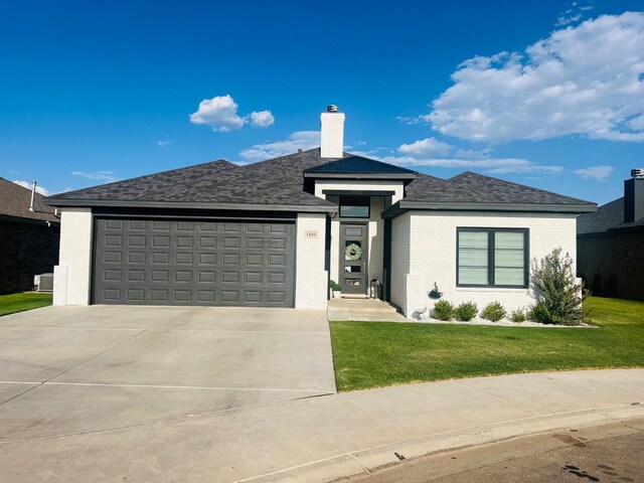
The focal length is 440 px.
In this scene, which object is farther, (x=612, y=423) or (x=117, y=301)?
(x=117, y=301)

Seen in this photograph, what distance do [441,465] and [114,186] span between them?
14.2 m

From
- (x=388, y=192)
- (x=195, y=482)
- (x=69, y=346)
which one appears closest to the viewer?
(x=195, y=482)

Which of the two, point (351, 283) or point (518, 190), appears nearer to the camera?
point (518, 190)

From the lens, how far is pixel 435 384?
21.6 ft

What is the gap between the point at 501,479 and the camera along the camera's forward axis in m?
4.05

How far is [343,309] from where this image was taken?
1409 cm

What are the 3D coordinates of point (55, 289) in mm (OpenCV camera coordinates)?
(-8330, 1496, 13789)

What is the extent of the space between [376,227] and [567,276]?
719 cm

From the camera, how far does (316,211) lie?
14.0 m

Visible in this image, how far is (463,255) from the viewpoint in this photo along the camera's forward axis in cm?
1313

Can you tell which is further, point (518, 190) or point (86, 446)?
point (518, 190)

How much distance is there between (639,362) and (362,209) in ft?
36.4

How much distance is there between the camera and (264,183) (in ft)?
53.1

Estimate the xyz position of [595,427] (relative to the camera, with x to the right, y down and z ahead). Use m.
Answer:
(3.38, 2.29, 5.45)

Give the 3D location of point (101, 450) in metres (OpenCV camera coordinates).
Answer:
(-2.14, 2.03, 4.28)

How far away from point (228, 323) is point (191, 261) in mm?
3719

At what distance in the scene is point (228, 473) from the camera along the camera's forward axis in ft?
12.8

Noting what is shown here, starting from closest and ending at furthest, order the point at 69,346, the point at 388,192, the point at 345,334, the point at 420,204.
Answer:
1. the point at 69,346
2. the point at 345,334
3. the point at 420,204
4. the point at 388,192

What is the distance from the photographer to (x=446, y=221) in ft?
43.0

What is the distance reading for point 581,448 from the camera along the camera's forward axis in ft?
15.7

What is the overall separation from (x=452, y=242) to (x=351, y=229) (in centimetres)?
549

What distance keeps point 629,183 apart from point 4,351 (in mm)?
25022
